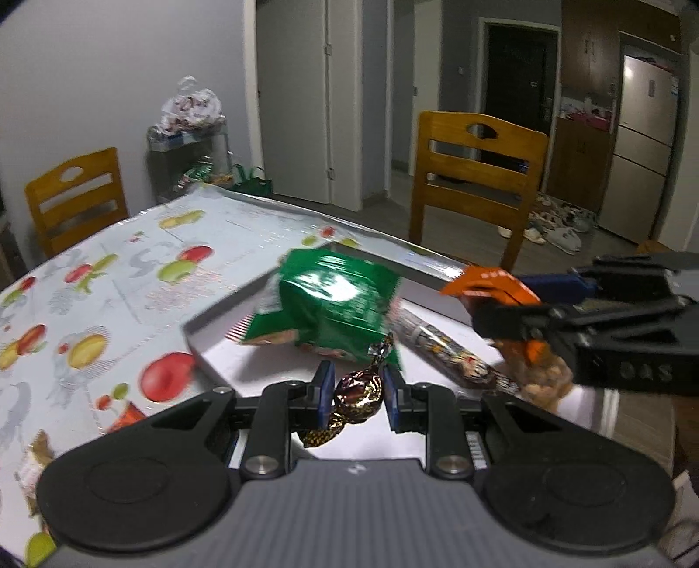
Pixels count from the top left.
Which object lies further away from the lens, the spot at x=122, y=380 or the spot at x=125, y=125?
Answer: The spot at x=125, y=125
Which object lies further away from the lens, the spot at x=246, y=126 or the spot at x=406, y=535?
Answer: The spot at x=246, y=126
Which object lies further away from the lens, the spot at x=161, y=275 or the spot at x=213, y=550?
Answer: The spot at x=161, y=275
